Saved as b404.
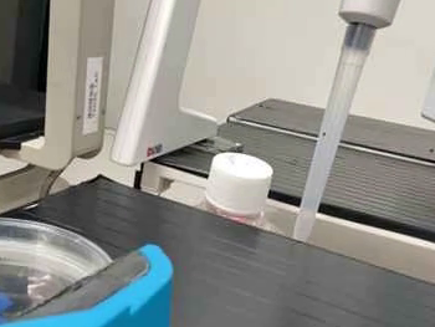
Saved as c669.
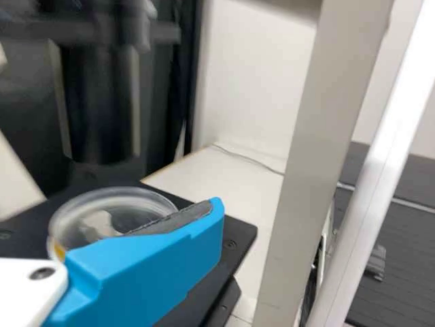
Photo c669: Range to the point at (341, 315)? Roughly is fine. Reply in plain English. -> Its depth is about 214mm.
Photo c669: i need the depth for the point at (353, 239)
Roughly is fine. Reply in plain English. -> Maybe 207mm.
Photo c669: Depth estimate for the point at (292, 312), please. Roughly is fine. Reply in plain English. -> Looks like 188mm.
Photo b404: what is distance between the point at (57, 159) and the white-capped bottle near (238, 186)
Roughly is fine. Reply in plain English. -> Estimated: 126mm.
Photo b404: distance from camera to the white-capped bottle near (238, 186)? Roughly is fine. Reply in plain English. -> Its depth is about 334mm.
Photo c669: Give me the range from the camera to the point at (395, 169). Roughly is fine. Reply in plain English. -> It's roughly 191mm from the lens.
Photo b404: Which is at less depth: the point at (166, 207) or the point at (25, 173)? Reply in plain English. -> The point at (166, 207), it seems.
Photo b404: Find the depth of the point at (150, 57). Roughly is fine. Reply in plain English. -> Close to 391mm.
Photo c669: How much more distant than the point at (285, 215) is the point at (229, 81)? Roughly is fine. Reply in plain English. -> The gap is 866mm.
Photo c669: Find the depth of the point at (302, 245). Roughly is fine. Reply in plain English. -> I'd estimate 170mm.
